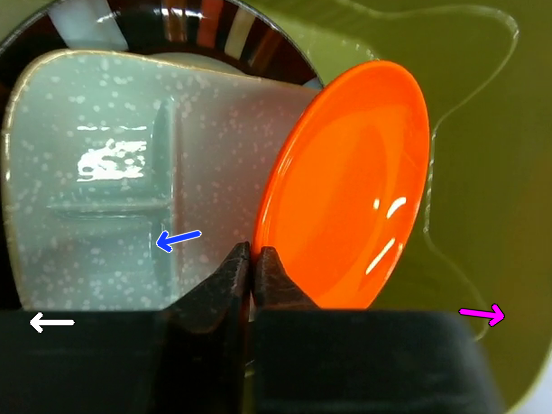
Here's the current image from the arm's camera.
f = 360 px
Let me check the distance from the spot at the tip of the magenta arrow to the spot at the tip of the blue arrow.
0.254 meters.

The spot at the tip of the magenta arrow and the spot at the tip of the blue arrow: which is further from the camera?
The spot at the tip of the magenta arrow.

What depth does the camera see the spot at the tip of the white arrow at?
0.034 meters.

